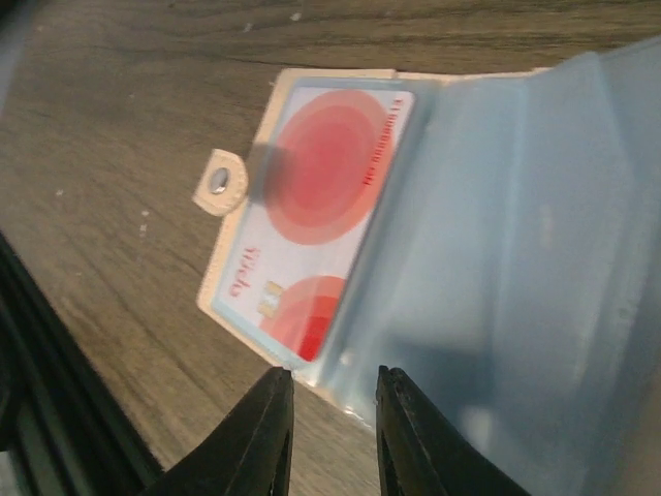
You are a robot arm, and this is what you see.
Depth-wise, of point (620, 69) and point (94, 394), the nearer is point (620, 69).
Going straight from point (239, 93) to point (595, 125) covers 5.8 in.
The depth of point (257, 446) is 2.6 in.
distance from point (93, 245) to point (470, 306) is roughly 9.5 in
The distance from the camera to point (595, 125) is 3.4 in.
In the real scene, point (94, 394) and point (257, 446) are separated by 7.9 in, point to point.
